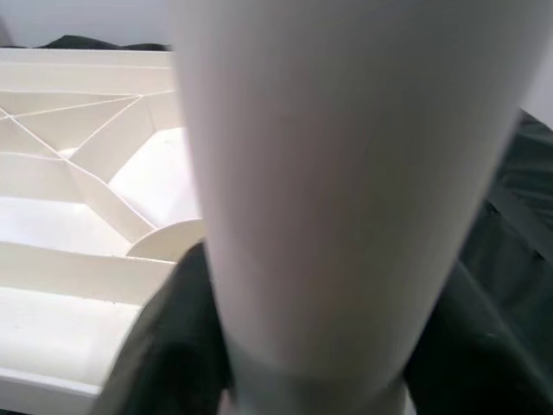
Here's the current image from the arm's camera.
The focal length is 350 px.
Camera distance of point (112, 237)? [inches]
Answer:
About 7.0 in.
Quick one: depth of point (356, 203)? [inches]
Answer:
About 2.0 in.
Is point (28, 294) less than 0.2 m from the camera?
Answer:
Yes.
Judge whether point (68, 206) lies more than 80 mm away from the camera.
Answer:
Yes.
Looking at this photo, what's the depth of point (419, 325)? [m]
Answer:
About 0.058 m.
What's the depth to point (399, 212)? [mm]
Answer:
About 52 mm.
